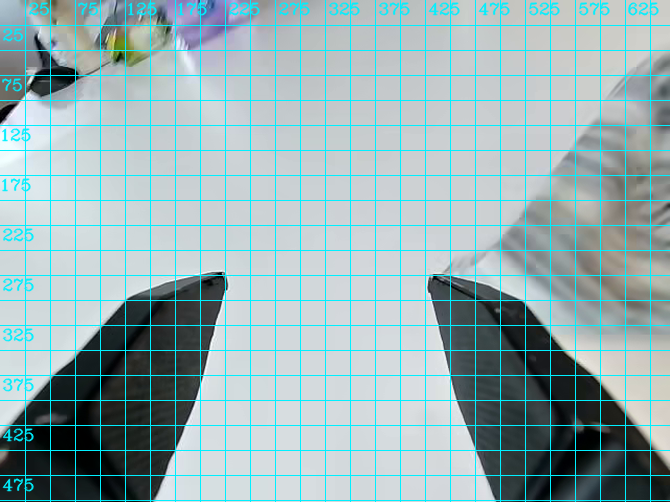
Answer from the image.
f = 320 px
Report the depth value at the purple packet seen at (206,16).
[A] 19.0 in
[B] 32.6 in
[A] 19.0 in
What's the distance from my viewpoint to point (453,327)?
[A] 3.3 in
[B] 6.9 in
[A] 3.3 in
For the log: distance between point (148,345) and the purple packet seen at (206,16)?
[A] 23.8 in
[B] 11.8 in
[A] 23.8 in
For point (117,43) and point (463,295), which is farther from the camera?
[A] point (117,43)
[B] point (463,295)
[A] point (117,43)
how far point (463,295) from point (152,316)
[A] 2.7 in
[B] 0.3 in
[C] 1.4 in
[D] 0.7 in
[A] 2.7 in
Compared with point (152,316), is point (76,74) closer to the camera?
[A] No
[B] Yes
[A] No
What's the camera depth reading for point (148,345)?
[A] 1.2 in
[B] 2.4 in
[B] 2.4 in
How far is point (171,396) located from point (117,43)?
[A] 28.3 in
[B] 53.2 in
[A] 28.3 in
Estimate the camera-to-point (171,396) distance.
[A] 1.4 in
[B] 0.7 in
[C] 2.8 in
[C] 2.8 in
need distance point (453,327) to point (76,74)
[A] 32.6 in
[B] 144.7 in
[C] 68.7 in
[A] 32.6 in
